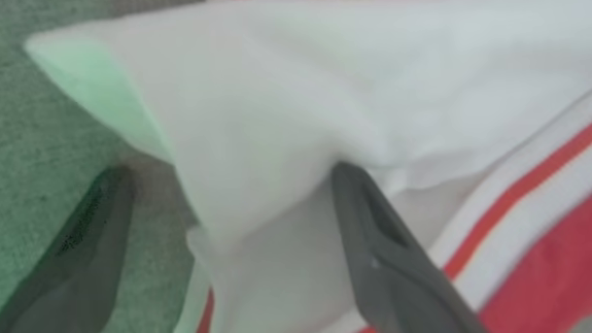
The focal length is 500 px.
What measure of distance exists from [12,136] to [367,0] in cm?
6.6

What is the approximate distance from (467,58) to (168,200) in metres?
0.063

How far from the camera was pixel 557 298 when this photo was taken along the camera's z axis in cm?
13.5

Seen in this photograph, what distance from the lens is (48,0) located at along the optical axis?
0.078 meters

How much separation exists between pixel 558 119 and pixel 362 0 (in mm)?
58

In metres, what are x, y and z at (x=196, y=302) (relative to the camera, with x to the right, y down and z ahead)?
(-0.021, 0.029, 0.108)

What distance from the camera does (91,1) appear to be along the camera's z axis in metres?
0.081

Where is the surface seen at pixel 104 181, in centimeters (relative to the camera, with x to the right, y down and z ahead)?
(-3.4, 0.3, 8.7)

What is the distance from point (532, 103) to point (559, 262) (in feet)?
0.155

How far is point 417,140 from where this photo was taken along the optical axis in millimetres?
102

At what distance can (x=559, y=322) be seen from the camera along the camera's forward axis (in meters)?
0.138

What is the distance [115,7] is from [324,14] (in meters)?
0.036

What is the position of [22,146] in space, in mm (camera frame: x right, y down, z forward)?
(-48, -3, 84)

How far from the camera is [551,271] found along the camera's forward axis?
133mm

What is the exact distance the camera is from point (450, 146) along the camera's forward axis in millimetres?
107

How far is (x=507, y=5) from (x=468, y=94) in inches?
0.70

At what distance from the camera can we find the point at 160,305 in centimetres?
10.6

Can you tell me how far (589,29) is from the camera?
4.02 inches
